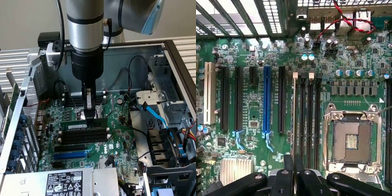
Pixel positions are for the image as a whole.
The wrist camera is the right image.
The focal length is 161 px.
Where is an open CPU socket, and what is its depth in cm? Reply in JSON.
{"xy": [351, 139], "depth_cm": 21.7}
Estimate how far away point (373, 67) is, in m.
0.215
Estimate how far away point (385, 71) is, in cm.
21.3
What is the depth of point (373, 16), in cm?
20.0
